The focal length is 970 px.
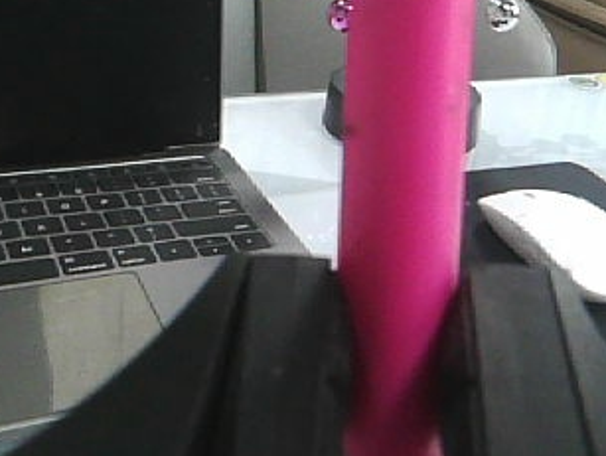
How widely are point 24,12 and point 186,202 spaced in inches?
5.04

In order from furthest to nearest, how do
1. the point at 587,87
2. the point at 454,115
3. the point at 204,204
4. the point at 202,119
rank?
the point at 587,87, the point at 202,119, the point at 204,204, the point at 454,115

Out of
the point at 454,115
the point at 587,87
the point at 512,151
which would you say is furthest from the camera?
the point at 587,87

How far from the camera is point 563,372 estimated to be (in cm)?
9.3

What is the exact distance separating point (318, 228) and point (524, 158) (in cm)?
18.3

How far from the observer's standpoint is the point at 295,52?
33.70 inches

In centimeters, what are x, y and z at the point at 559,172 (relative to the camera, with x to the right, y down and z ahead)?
(16.6, -3.5, 61.4)

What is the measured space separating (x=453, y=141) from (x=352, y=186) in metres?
0.012

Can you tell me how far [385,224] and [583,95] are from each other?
69.4 centimetres

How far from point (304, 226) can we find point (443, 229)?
0.416 metres

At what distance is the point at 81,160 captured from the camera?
0.546 meters

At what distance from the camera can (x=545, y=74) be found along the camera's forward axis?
820 millimetres

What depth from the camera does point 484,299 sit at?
0.104 m

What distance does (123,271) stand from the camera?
45.2 centimetres

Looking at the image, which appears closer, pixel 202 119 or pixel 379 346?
pixel 379 346

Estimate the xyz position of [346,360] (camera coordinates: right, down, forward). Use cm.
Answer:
(0.5, 1.4, 10.6)

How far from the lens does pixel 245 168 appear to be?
57.8cm

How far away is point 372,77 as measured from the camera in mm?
104

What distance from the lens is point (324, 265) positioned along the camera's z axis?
11.6 cm

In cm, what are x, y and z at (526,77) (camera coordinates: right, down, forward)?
(18.3, -12.2, 77.6)

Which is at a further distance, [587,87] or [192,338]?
[587,87]

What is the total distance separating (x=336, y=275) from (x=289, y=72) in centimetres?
76.3

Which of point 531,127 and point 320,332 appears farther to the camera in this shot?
point 531,127
